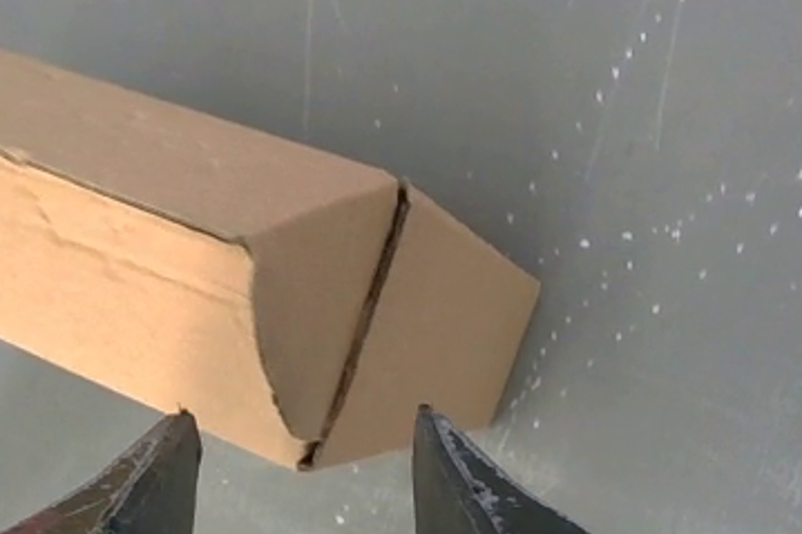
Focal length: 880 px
The forward distance from the fingertips along the approach axis to the box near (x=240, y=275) is 34 millimeters.
Relative to my fingers, the box is on my left.
